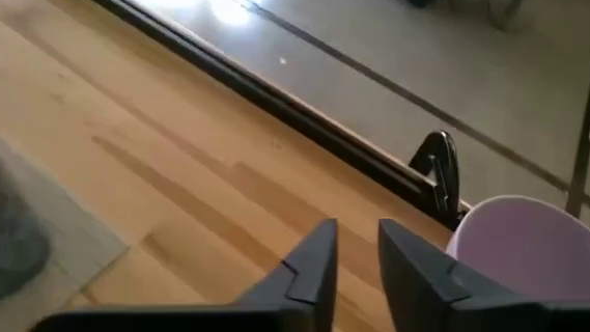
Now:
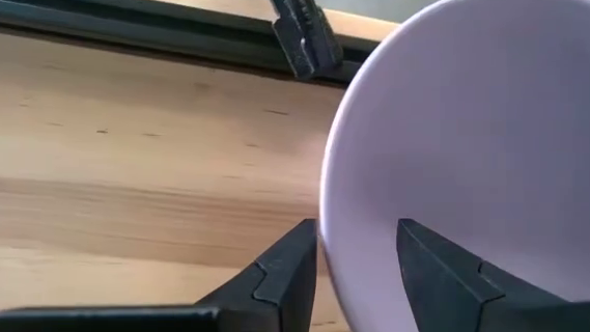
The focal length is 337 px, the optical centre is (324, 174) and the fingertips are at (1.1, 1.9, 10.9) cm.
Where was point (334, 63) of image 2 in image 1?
[457, 211]
